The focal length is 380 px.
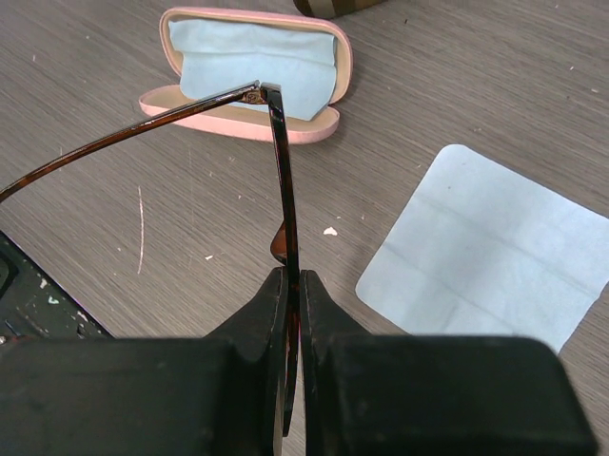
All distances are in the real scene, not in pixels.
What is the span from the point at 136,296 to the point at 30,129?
0.22 metres

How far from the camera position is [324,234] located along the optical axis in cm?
29.3

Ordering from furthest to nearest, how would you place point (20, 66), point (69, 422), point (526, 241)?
1. point (20, 66)
2. point (526, 241)
3. point (69, 422)

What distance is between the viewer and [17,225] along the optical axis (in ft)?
1.25

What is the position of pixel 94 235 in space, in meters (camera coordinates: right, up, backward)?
(-0.195, -0.003, -0.353)

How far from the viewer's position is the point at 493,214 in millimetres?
262

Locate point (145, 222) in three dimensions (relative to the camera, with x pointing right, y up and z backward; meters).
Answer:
(-0.140, 0.009, -0.339)

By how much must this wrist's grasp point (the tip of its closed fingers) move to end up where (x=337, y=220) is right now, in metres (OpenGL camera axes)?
(0.032, 0.027, -0.142)

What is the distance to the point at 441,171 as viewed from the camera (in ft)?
0.89

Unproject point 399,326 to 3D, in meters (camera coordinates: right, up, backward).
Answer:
(0.073, -0.069, -0.274)

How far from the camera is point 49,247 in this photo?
36.7 cm

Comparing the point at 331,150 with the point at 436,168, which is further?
the point at 331,150

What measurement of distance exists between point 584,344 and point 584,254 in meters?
0.06

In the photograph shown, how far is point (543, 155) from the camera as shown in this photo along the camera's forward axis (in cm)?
25.5

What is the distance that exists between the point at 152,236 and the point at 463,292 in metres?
0.26

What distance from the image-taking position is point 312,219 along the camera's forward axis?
0.30 meters

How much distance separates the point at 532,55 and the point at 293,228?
9.97 inches

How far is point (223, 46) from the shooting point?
11.59 inches

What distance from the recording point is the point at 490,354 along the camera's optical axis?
0.03 meters

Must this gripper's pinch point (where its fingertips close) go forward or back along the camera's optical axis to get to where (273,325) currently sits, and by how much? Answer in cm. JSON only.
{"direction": "back", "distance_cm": 6.1}

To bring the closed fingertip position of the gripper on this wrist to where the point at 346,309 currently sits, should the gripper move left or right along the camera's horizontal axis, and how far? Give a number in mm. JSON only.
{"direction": "right", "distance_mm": 38}

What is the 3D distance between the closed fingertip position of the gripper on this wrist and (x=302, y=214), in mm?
153

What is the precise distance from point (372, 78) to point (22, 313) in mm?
397

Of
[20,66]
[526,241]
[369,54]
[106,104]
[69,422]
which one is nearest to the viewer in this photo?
[69,422]

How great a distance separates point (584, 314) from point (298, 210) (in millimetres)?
209

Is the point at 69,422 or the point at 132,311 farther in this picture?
the point at 132,311

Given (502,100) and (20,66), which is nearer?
(502,100)
